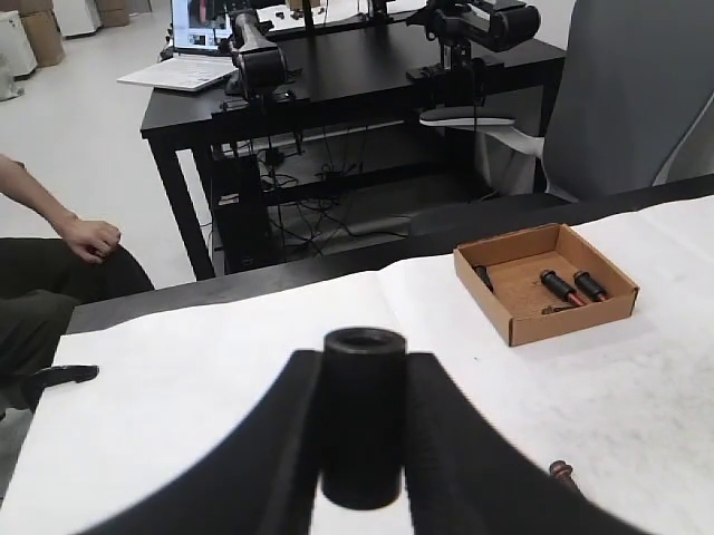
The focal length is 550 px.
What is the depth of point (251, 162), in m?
2.101
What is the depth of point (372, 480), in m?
0.108
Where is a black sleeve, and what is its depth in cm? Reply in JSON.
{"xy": [364, 416], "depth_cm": 10.7}
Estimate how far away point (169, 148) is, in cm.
141.0
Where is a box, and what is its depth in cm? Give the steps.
Position in the image: (542, 322)
Edge pixels: (473, 299), (615, 264)
Size in the image = √((615 − 473)² + (299 − 264)²) = 146 px
Real size ≈ 16.7 cm
Depth = focal length × real size ÷ size in the image = 550 × 16.7 ÷ 146 = 62.9 cm
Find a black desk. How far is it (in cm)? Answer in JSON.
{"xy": [368, 78], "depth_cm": 155.0}
